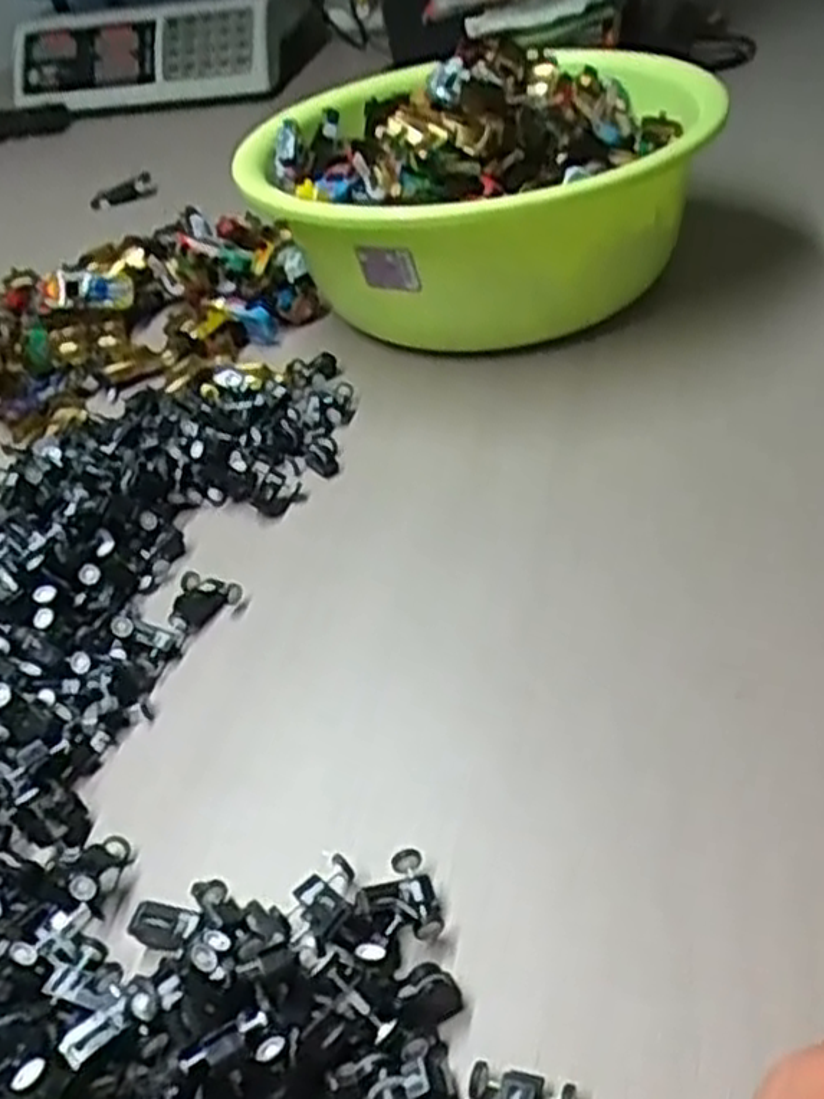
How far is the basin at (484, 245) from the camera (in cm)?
72.2
